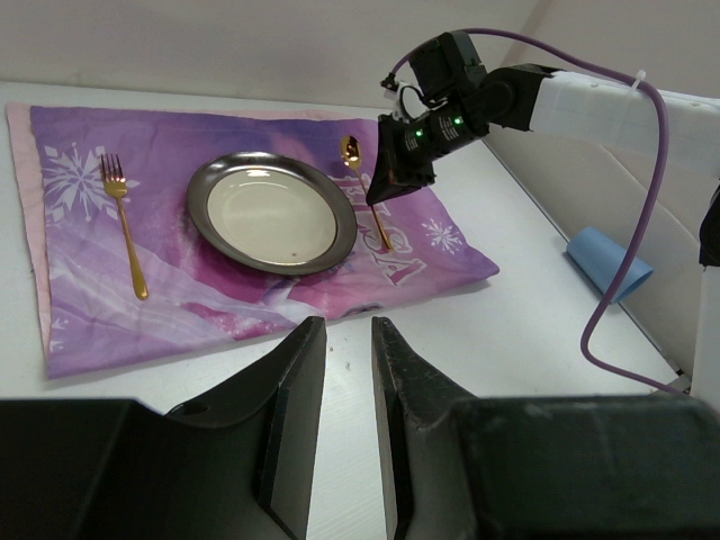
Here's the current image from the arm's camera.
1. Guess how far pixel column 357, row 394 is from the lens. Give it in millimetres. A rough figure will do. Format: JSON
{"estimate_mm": 488}
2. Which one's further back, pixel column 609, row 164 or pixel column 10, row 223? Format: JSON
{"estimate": "pixel column 609, row 164"}
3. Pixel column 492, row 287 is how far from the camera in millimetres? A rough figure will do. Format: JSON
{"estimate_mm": 685}
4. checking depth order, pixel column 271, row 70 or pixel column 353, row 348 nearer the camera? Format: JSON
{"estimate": "pixel column 353, row 348"}
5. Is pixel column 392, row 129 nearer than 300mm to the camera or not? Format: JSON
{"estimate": false}
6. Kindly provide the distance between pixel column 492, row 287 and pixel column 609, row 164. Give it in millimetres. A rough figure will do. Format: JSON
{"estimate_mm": 379}
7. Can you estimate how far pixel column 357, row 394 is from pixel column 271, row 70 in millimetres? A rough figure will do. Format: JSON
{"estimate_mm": 559}
